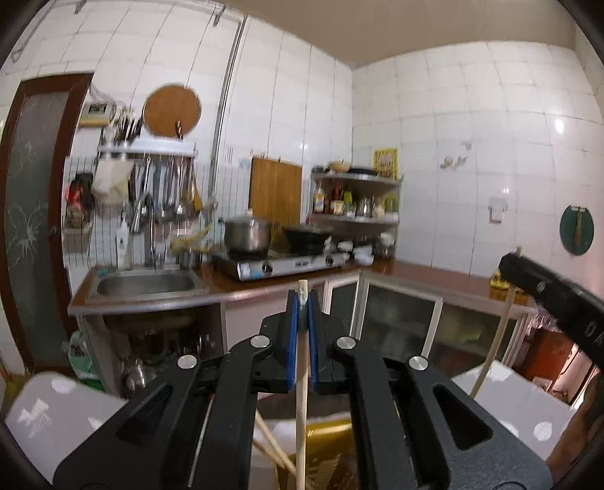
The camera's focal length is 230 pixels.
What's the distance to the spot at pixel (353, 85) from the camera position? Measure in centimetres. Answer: 207.8 cm.
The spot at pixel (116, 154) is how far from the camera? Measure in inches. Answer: 33.8 in.
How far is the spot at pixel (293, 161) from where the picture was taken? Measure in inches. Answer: 67.8 in.
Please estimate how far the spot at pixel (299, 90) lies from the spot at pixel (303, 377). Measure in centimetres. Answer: 204.4 cm.
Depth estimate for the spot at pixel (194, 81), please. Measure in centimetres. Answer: 111.4 cm.
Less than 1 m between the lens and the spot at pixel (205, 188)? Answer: No.
